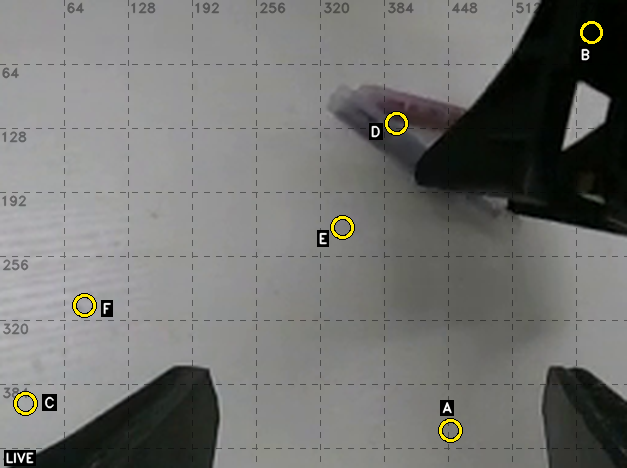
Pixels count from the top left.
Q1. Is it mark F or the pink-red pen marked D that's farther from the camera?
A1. pink-red pen marked D

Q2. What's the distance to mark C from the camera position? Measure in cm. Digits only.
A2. 30.5

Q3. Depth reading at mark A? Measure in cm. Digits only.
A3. 41.2

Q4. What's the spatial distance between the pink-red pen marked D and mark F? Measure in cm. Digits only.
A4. 18.6

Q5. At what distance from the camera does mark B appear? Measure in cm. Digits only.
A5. 37.1

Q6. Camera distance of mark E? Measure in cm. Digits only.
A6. 41.8

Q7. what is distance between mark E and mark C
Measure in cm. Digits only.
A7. 16.2

